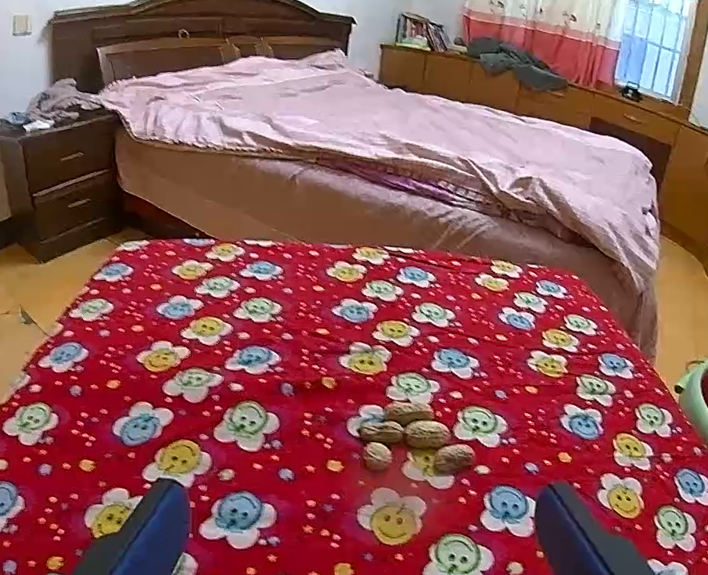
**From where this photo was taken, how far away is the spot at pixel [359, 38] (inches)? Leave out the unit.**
129.4

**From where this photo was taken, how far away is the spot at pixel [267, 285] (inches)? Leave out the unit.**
18.4

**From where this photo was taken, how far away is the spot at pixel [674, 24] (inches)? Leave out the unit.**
102.8

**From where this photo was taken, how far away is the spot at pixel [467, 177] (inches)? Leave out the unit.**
43.0

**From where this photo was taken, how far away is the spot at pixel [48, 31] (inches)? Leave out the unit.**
60.2

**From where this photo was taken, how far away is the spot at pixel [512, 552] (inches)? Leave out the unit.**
9.0

